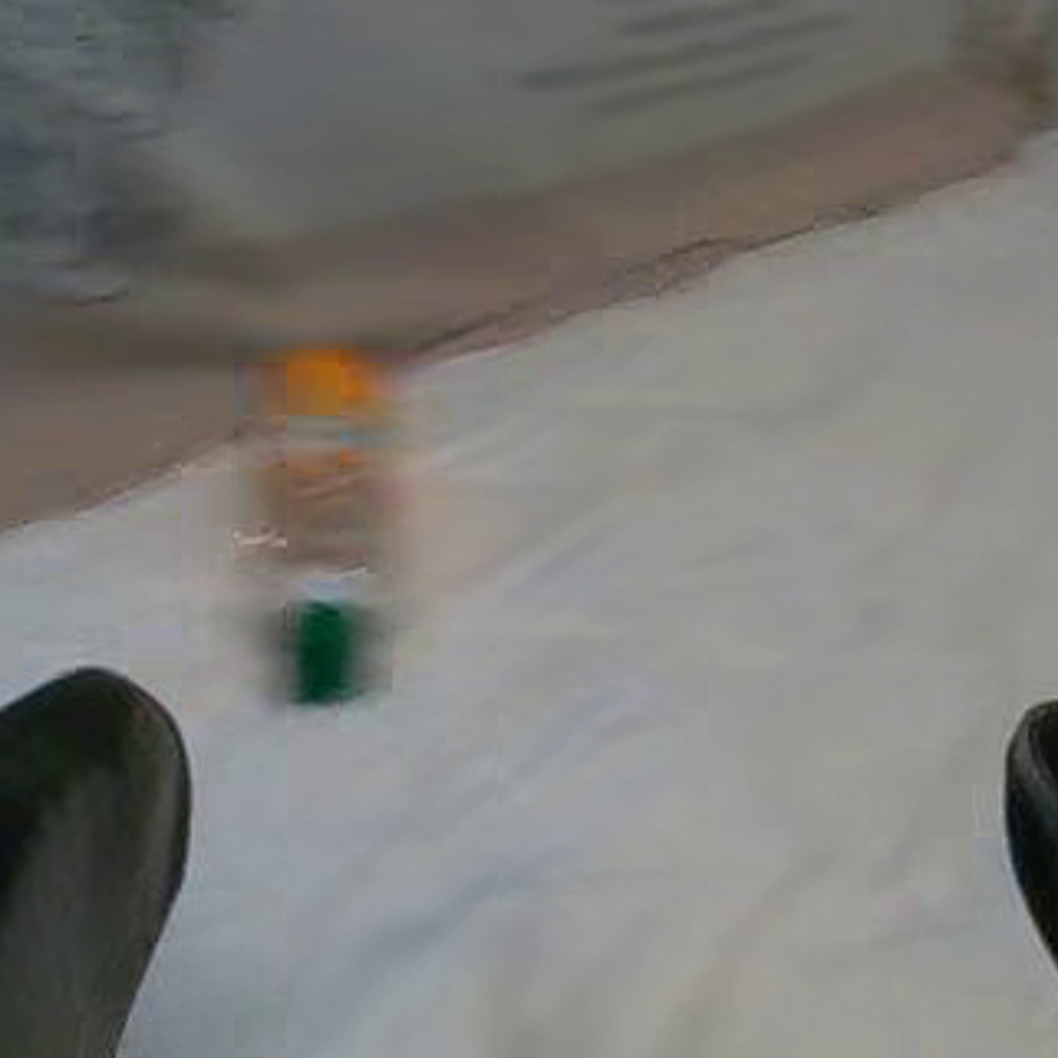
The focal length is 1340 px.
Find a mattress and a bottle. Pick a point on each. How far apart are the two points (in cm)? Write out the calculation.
Mattress: pixel (611, 1046), depth ≈ 33.3 cm
Bottle: pixel (334, 413), depth ≈ 51.4 cm
Gap in the image plane ≈ 20.6 cm
Depth gap = 51.4 - 33.3 = 18.1 cm
Straight-line distance = √(gap in the image plane² + depth gap²) = √(20.6² + 18.1²) = 27.4 cm
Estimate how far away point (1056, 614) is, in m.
0.502
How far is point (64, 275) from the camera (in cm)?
55.8
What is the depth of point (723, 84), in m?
0.882
